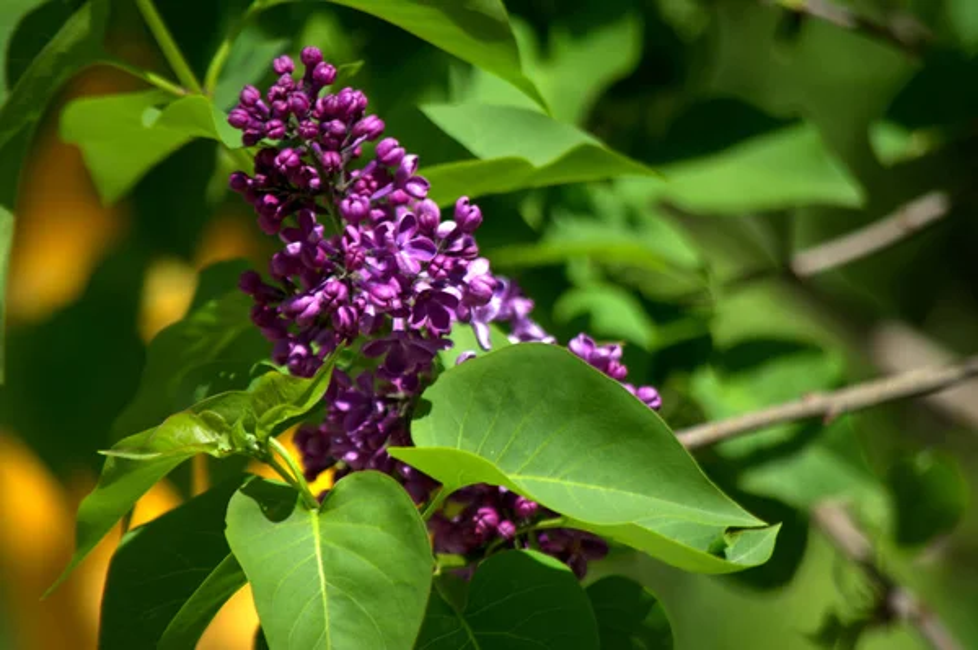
### Report the longest visible dimension of the leaf stem located at (149, 77). Measure in centimetres.
2.3 centimetres

### Compute the real length of the green leaf located at (579, 455). Measure in centimetres.
8.2 centimetres

### How far is the leaf stem located at (149, 77) from me, looking through this camera? Measure in centimetres.
47.3 centimetres

